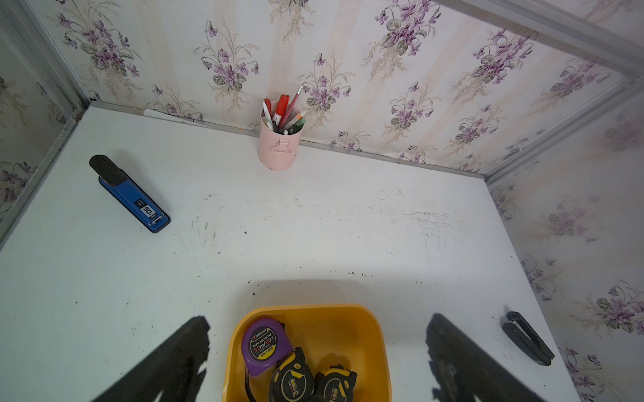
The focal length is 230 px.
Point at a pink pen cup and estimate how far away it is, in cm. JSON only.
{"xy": [279, 145], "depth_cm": 47.1}
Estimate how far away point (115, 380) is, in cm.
31.5
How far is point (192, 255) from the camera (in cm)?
41.3
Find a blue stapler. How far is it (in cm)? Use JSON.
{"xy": [130, 195], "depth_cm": 38.8}
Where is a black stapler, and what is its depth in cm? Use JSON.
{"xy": [525, 339], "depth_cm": 49.8}
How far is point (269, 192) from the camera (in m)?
0.52
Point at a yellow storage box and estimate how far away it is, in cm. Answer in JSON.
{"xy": [379, 348], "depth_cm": 37.5}
